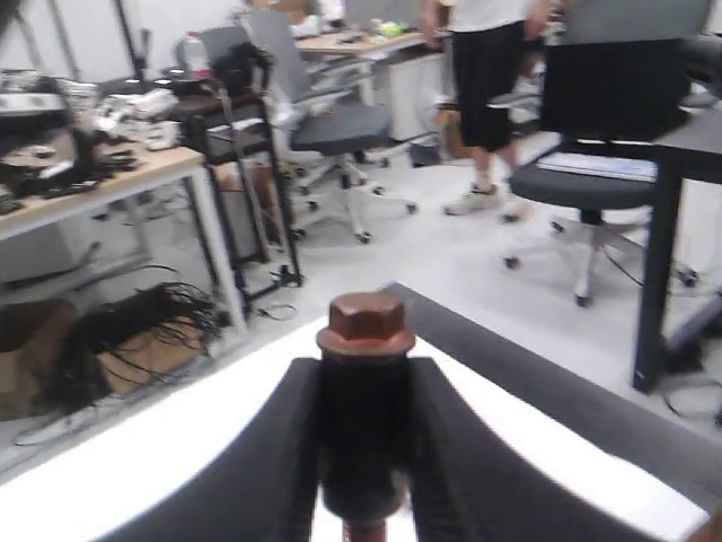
How much distance separates the camera from the sleeved bolt seen at (363, 322) in cm? Answer in a sentence.

The distance from the camera to the sleeved bolt seen at (363, 322) is 11 cm.

How much further from the camera does pixel (186, 80) appear to be than pixel (131, 174) in cm? Answer in a sentence.

Along the depth axis, pixel (186, 80) lies beyond pixel (131, 174) by 40 cm.

Say the depth of pixel (386, 87). [cm] Answer in a sentence.

Along the camera's viewing axis, pixel (386, 87) is 363 cm out.

